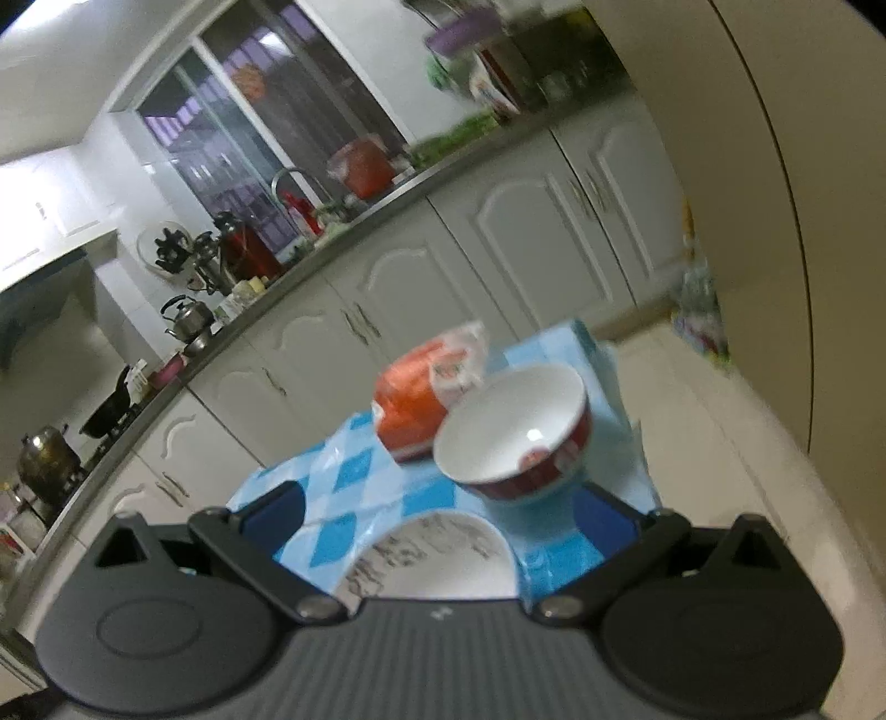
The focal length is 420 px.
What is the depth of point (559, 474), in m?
0.219
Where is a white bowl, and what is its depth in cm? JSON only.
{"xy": [444, 553], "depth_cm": 22.3}
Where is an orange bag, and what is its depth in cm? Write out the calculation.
Location: (416, 391)
Endpoints: (382, 443), (472, 322)
Size in pixels = sqrt((472 - 382)^2 + (443 - 322)^2) = 151 px
True size: about 13.5 cm
Depth = focal length * true size / size in pixels = 420 * 13.5 / 151 = 37.5 cm
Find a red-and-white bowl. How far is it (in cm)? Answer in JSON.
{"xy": [518, 433], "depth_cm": 29.7}
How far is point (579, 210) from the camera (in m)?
1.008
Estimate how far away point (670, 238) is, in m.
1.022
